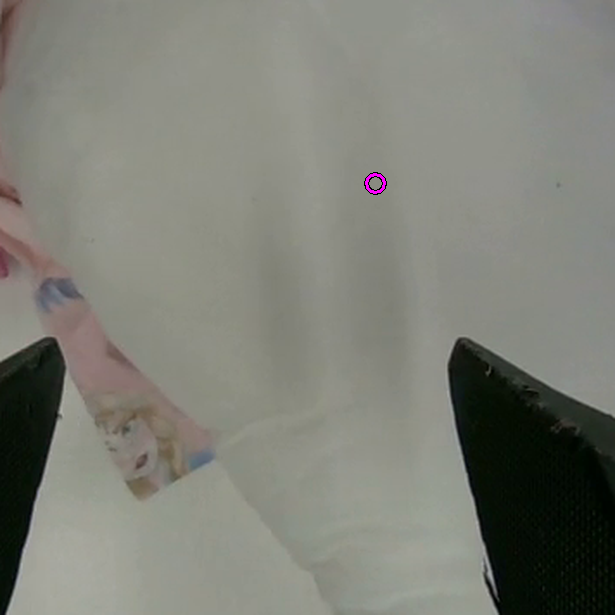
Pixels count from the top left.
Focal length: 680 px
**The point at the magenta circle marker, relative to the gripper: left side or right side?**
Right.

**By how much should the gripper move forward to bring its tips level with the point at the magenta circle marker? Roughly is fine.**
0.11 m.

